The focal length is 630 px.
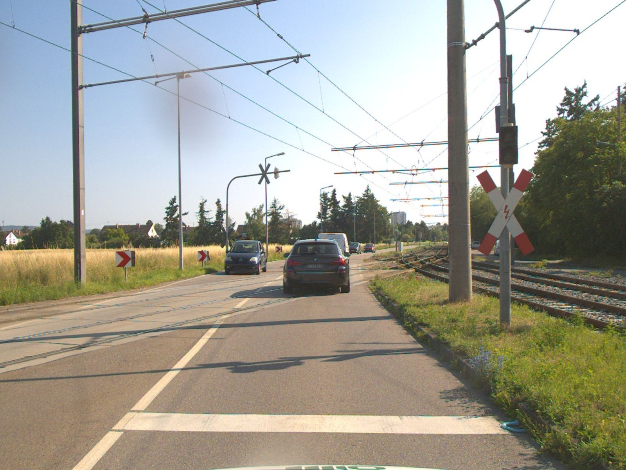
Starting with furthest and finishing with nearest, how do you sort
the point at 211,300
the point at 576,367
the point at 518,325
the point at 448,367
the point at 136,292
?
the point at 136,292, the point at 211,300, the point at 518,325, the point at 448,367, the point at 576,367

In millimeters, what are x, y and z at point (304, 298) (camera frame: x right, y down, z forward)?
(-194, 1483, 15473)

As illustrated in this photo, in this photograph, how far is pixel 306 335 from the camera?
9.77 metres

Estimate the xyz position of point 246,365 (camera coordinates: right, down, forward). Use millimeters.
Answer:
(-782, 1458, 7432)

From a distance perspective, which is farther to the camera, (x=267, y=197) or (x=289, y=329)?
(x=267, y=197)

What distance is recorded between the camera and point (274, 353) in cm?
829

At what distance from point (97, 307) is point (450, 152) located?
27.4ft

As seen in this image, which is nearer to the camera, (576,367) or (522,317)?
(576,367)

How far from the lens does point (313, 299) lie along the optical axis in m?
15.2

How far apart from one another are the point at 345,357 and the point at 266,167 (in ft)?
103

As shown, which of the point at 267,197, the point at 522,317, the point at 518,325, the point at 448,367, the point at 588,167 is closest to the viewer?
the point at 448,367

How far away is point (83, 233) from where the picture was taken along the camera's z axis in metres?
18.5

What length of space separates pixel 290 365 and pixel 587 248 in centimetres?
4214

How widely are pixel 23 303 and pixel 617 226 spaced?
37824mm

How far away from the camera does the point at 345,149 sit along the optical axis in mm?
41782

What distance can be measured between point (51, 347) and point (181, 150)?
2133 cm

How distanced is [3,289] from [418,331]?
1018 centimetres

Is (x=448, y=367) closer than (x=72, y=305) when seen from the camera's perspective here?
Yes

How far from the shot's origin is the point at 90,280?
63.8 feet

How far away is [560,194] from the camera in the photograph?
4327cm

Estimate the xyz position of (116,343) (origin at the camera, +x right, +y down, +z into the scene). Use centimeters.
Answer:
(-270, 142, 866)

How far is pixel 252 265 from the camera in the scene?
96.3 ft

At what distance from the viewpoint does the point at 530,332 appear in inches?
332
